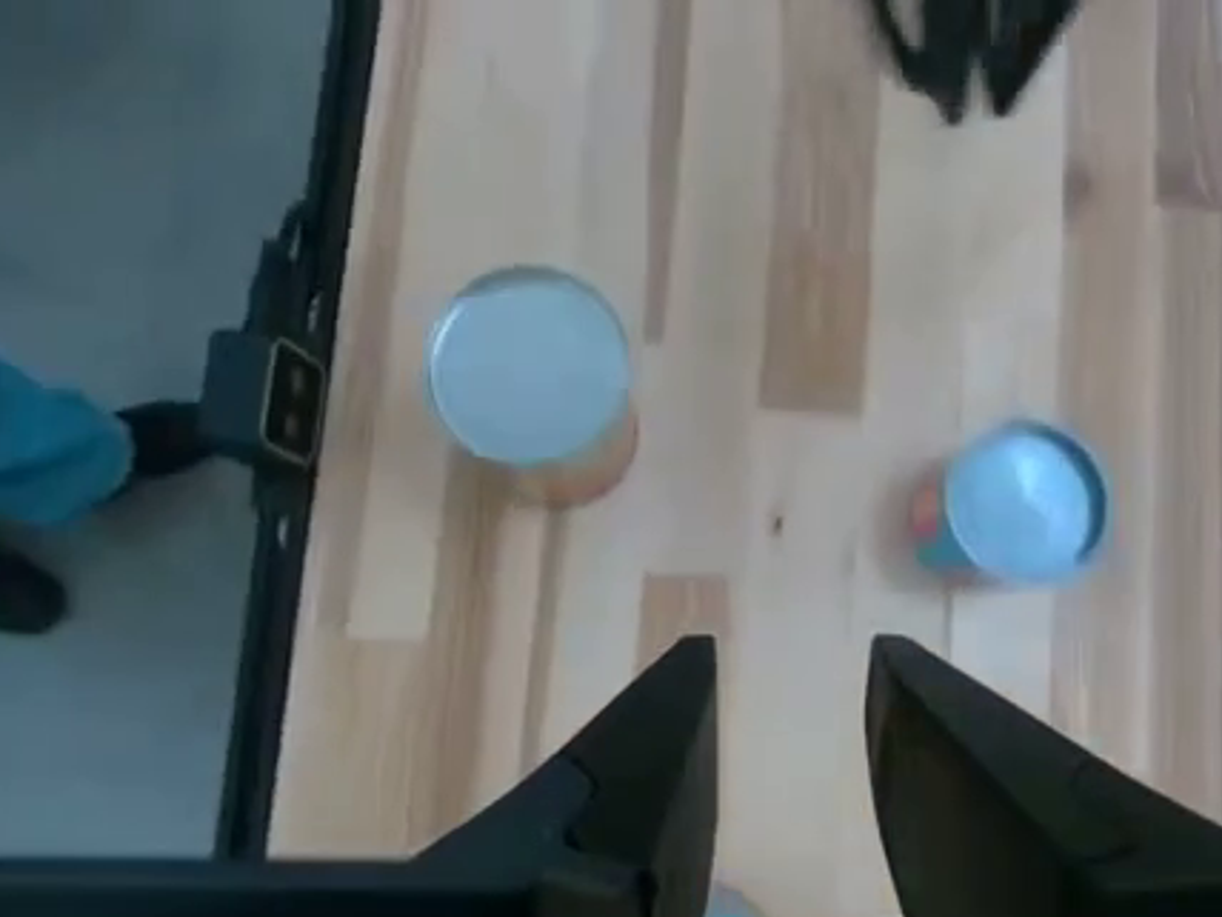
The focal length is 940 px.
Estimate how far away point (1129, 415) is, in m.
0.41
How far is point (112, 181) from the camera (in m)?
1.24
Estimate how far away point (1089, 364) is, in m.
0.42
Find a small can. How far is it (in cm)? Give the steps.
Location: (529, 369)
Endpoints: (433, 402), (628, 375)
Apparent span = sqrt((628 - 433)^2 + (402 - 375)^2) = 197 px
Physical span ≈ 6.2 cm
Depth = focal length * physical span / apparent span = 940 * 6.2 / 197 = 29.6 cm
